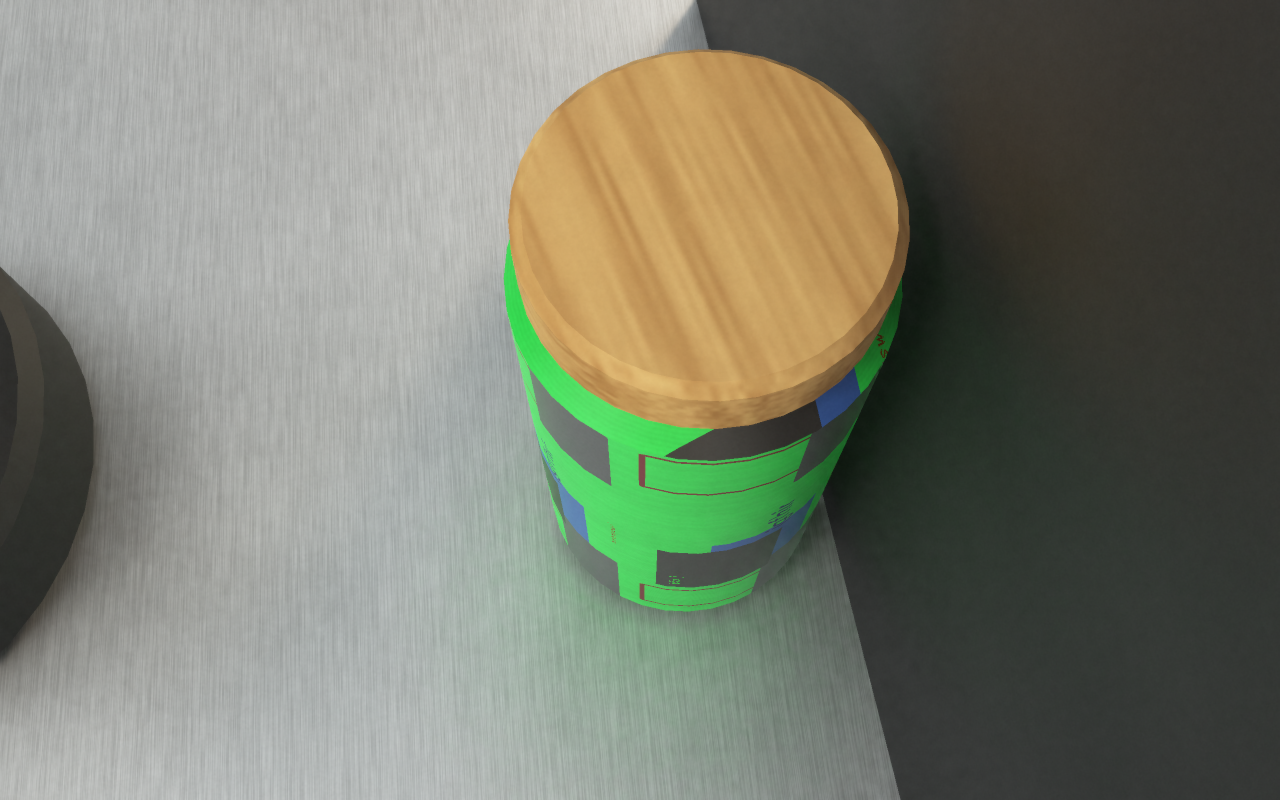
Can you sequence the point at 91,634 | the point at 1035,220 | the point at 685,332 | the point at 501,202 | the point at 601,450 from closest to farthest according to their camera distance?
the point at 1035,220 → the point at 685,332 → the point at 601,450 → the point at 91,634 → the point at 501,202

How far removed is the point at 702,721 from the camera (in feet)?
0.922

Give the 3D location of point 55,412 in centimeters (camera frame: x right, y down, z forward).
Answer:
(-13.6, 0.3, 28.2)

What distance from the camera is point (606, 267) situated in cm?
17.1

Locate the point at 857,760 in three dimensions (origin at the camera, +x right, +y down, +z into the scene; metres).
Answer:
(0.050, 0.082, 0.278)

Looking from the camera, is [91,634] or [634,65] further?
[91,634]

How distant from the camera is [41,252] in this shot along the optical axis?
326 mm

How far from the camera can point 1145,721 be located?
0.141 meters

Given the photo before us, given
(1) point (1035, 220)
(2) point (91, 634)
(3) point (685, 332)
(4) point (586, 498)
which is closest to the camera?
(1) point (1035, 220)

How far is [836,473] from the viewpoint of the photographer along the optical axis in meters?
0.281

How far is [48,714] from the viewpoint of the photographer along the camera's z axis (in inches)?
11.09

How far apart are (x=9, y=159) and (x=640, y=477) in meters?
0.238

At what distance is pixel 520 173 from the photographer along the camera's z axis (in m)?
0.178

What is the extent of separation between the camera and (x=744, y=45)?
0.299m

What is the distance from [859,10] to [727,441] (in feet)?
0.253

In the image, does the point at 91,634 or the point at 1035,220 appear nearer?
the point at 1035,220

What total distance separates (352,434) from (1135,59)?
0.749ft

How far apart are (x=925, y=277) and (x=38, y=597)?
8.59 inches

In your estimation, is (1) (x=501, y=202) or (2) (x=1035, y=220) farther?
(1) (x=501, y=202)

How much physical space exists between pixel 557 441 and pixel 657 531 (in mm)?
28

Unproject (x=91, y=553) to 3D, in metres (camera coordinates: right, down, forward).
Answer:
(-0.133, 0.037, 0.296)

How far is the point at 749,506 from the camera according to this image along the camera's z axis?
20.9 cm

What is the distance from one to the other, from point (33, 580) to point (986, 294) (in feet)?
0.743
